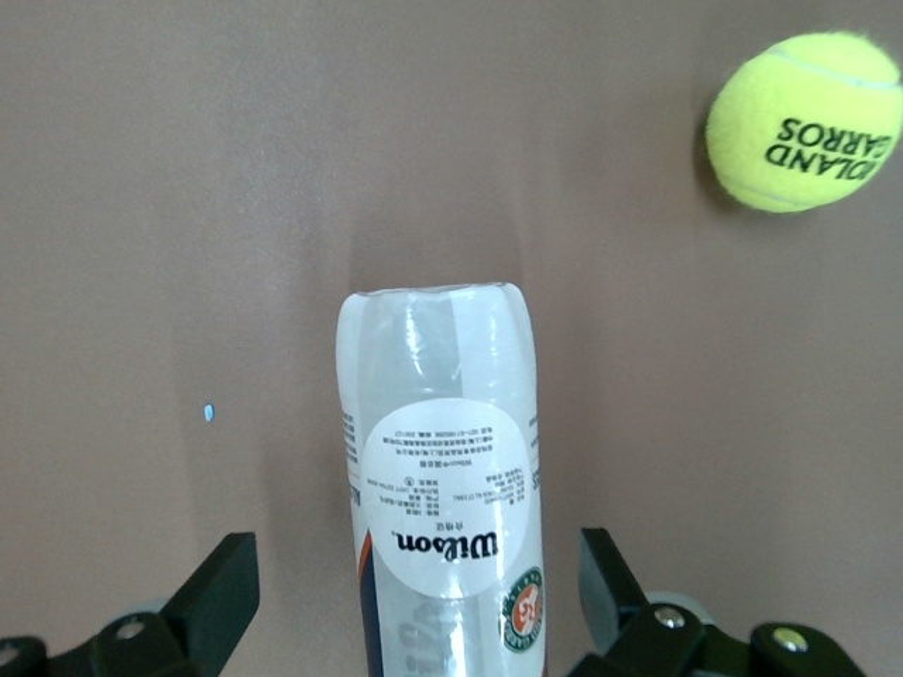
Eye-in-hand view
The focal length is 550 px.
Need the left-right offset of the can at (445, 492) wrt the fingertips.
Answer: 8 mm right.
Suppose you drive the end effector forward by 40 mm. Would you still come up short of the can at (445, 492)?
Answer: No.
